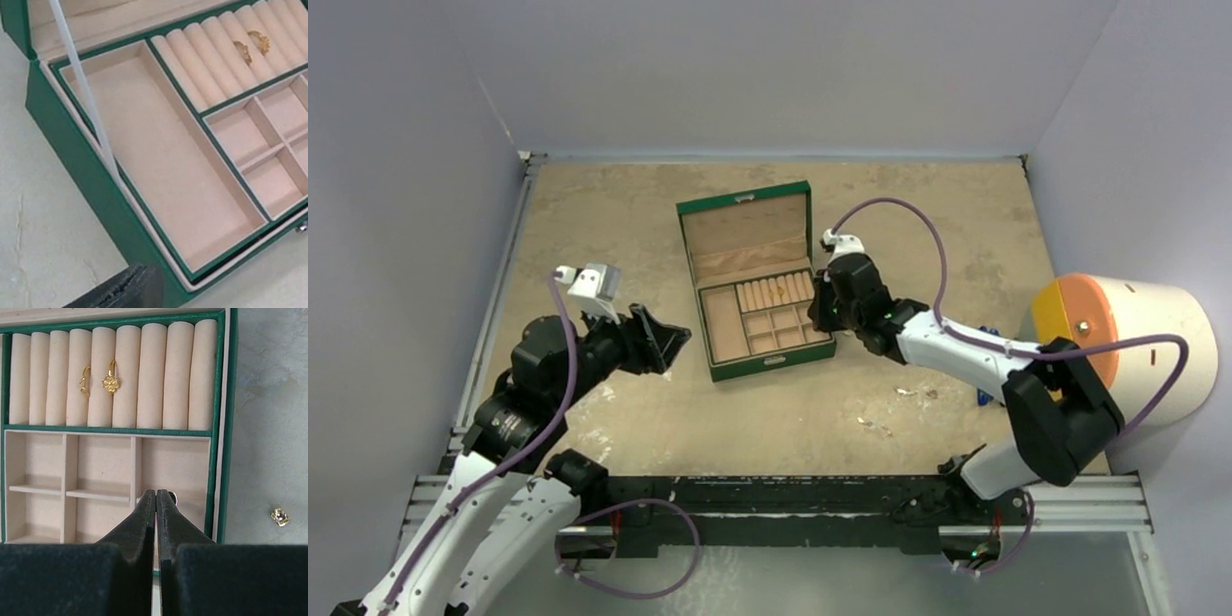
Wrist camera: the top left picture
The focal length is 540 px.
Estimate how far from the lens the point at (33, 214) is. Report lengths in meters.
About 0.37 m
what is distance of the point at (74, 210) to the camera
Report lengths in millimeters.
About 381 mm
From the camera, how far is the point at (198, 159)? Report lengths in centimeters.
About 36 cm
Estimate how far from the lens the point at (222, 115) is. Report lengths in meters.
About 0.38 m
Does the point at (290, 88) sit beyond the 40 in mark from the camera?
No
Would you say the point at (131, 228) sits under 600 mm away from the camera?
Yes
